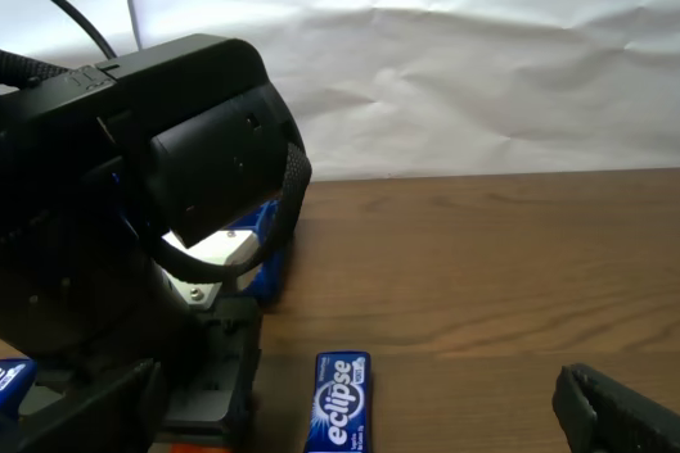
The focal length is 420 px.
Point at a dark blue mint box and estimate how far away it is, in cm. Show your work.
Location: (338, 442)
Edge pixels: (313, 406), (370, 406)
Size in the image = 370 - 313 = 57 px
Physical size ≈ 3.6 cm
Depth = focal length · physical size / size in the image = 420 · 3.6 / 57 = 26.5 cm
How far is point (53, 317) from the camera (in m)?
0.138
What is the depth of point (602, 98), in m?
0.548
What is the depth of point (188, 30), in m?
0.510
